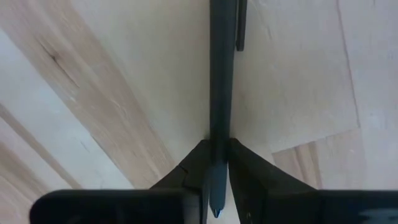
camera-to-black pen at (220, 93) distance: 3.5 inches
